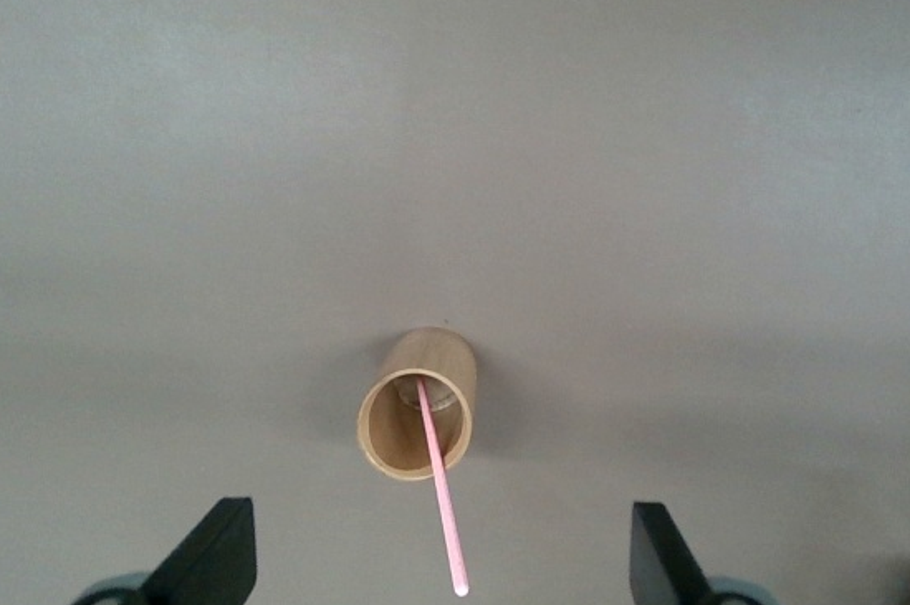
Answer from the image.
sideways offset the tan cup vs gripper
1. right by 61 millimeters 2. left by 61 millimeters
2. left by 61 millimeters
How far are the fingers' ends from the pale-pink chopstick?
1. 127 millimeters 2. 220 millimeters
2. 220 millimeters
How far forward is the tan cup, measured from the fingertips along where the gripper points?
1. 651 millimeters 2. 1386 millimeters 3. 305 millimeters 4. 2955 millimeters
3. 305 millimeters
